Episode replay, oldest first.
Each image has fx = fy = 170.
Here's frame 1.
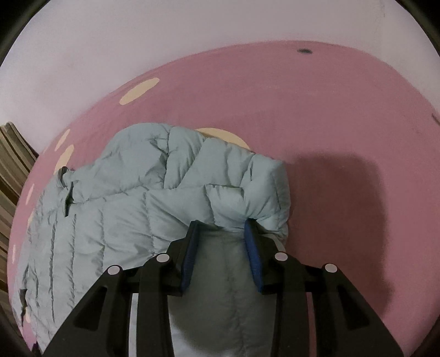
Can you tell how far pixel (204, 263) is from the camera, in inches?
3.9 inches
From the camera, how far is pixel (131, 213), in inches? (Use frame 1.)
5.3 inches
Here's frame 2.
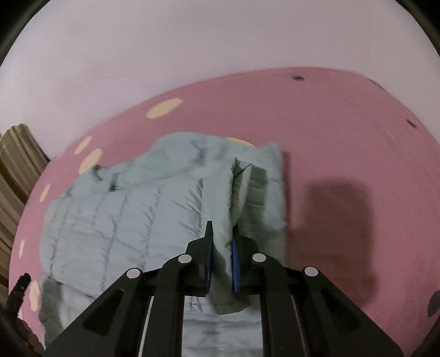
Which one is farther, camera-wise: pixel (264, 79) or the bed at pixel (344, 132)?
Pixel (264, 79)
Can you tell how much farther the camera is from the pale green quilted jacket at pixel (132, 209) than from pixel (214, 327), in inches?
3.5 inches
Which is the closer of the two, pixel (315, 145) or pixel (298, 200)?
Pixel (298, 200)
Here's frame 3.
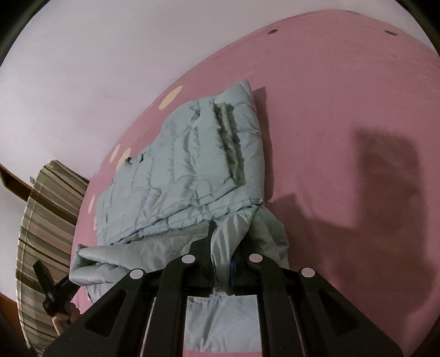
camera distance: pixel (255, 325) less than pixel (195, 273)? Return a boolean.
False
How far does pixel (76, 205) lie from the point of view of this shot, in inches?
35.6 inches
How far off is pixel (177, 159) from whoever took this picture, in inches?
8.8 inches
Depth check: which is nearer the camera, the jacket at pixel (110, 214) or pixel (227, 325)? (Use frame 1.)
Pixel (227, 325)
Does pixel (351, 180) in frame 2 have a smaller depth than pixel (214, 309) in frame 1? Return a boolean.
False
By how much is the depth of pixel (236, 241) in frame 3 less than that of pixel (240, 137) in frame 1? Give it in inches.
3.4 inches
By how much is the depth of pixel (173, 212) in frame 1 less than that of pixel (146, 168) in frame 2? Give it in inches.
4.5 inches
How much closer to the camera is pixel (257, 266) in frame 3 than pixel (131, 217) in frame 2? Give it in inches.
4.4 inches
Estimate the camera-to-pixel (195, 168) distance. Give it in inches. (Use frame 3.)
7.8 inches
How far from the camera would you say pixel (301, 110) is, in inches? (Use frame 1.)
6.9 inches
